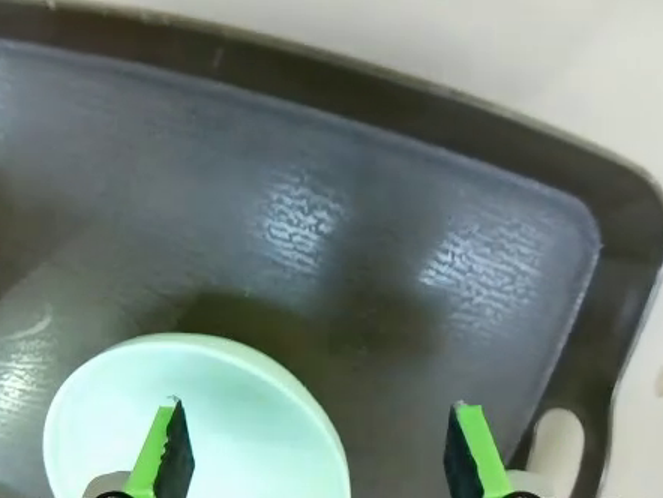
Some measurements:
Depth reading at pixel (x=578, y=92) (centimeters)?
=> 19.8
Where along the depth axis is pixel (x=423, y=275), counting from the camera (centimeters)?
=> 21.2
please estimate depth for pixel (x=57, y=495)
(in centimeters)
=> 17.2
